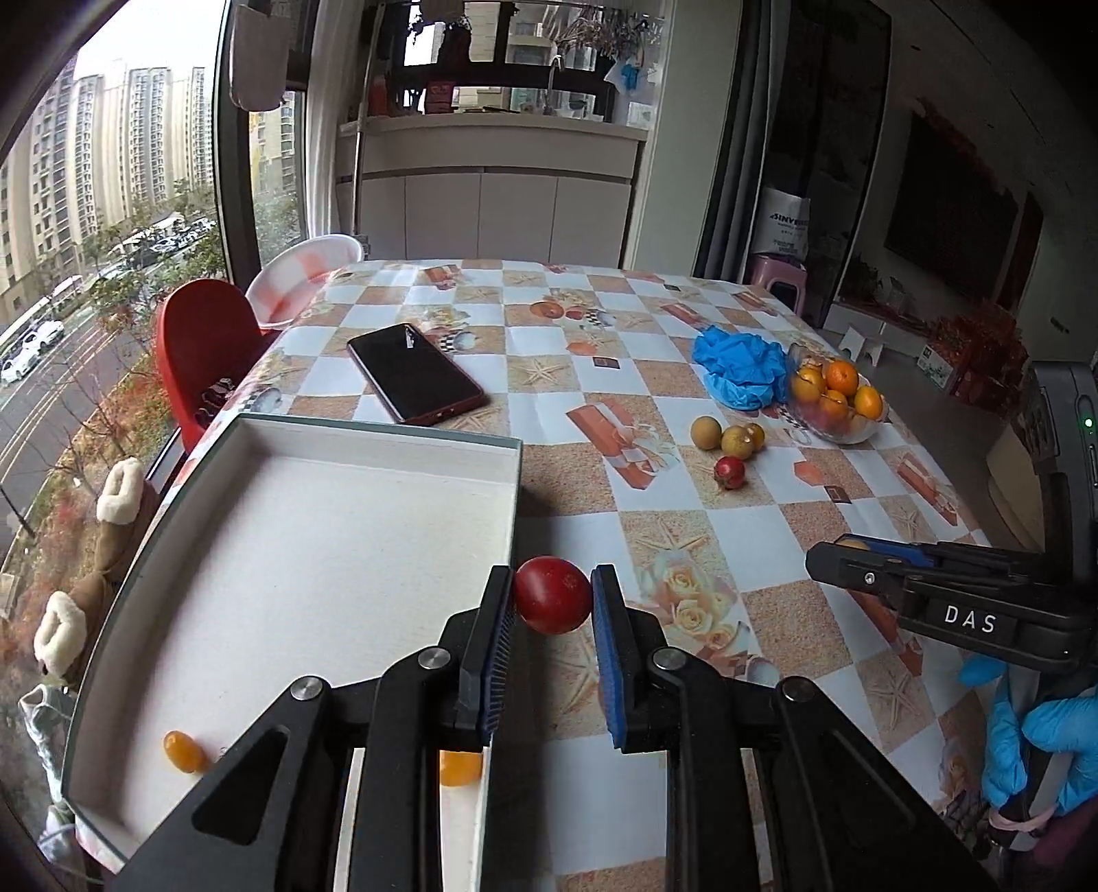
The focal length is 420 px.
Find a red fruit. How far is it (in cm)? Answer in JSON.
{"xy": [553, 594], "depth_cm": 11.1}
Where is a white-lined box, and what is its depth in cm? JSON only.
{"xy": [309, 549], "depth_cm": 21.2}
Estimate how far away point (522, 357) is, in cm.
39.4
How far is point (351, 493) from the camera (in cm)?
24.7
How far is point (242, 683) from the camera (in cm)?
14.6
